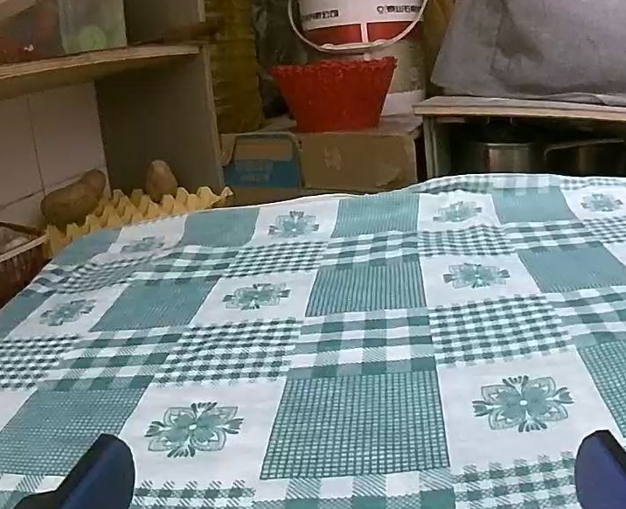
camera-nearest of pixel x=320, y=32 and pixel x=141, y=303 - Pixel x=141, y=303
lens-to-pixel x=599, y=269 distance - 36 cm
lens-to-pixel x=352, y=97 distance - 92 cm
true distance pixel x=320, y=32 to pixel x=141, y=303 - 86 cm
